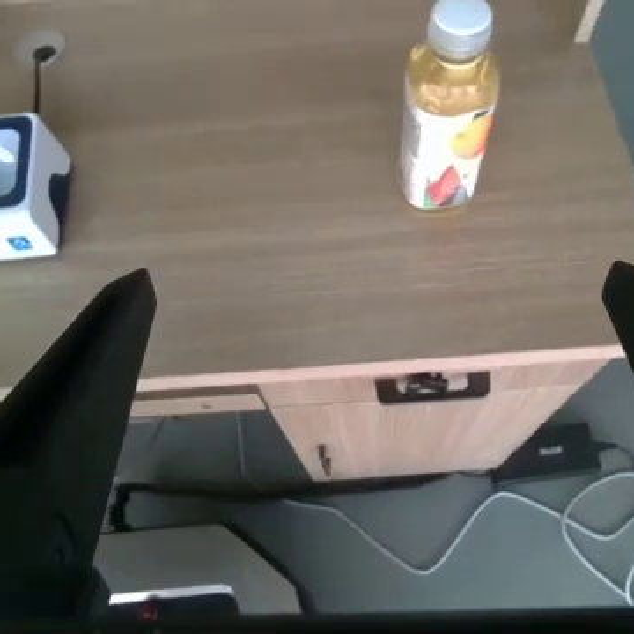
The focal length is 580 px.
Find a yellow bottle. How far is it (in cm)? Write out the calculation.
Pixel: (448, 108)
Edge pixels: (406, 102), (496, 108)
Size in the image = sqrt((496 - 406)**2 + (108 - 102)**2) = 90 px
Real size ~ 6.5 cm
Distance = focal length * real size / size in the image = 580 * 6.5 / 90 = 41.9 cm
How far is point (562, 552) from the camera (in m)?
1.077
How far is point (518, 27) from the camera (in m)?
0.601
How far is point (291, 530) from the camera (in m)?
1.107
